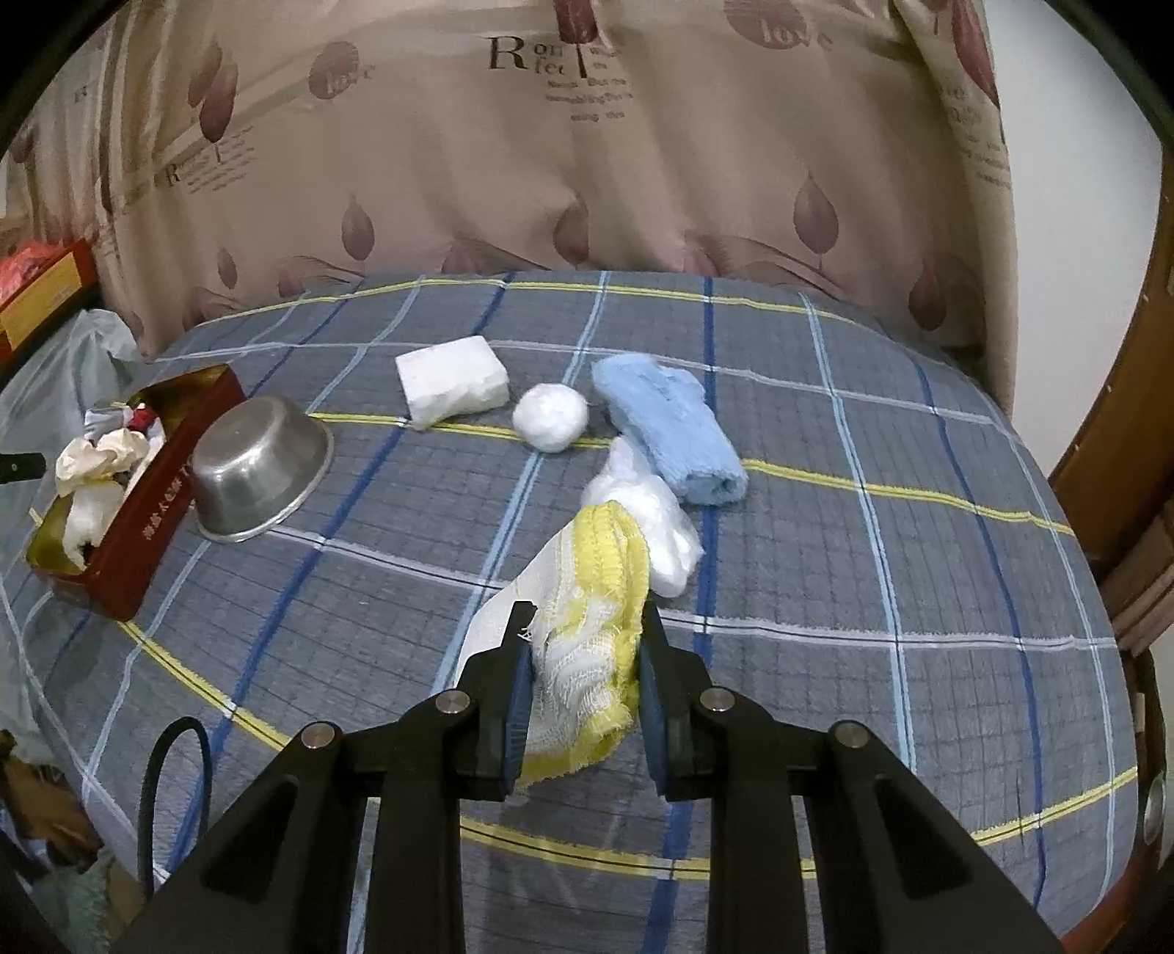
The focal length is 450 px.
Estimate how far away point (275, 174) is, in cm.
37.6
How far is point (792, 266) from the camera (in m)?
0.410
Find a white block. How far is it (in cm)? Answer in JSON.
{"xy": [446, 379], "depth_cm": 28.9}
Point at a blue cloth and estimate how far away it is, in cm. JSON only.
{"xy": [658, 405], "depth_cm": 24.6}
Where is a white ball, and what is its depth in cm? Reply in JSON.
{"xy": [552, 412], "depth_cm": 25.9}
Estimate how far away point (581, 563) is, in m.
0.114
